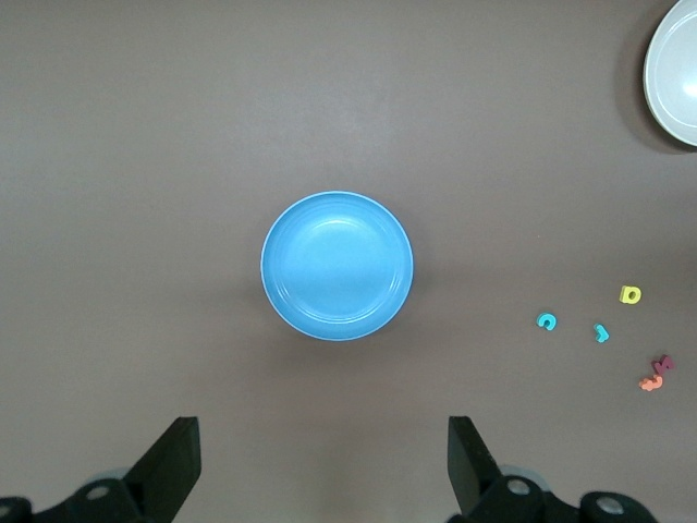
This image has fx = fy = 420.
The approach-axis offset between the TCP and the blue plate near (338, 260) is 15.9 inches.
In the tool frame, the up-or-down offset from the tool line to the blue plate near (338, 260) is 1.3 inches up.
